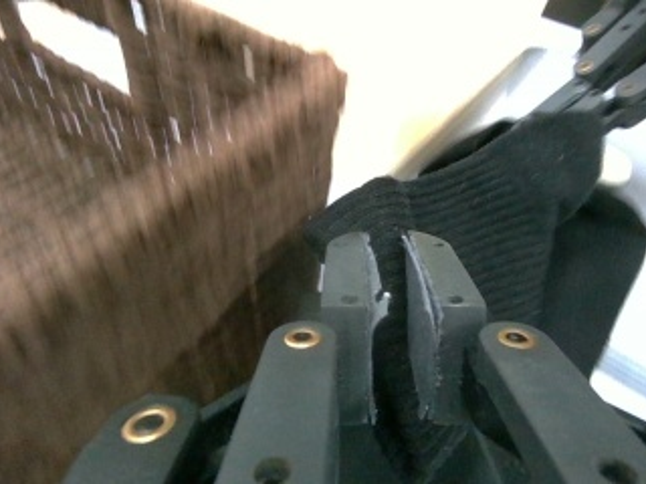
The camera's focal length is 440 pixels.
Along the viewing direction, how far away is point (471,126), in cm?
30.3 cm
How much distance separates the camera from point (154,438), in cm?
5.5 cm
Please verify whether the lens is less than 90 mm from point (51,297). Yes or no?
yes
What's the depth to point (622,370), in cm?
18.9 cm
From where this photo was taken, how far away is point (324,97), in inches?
4.1 in
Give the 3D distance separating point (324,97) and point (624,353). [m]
0.187 m
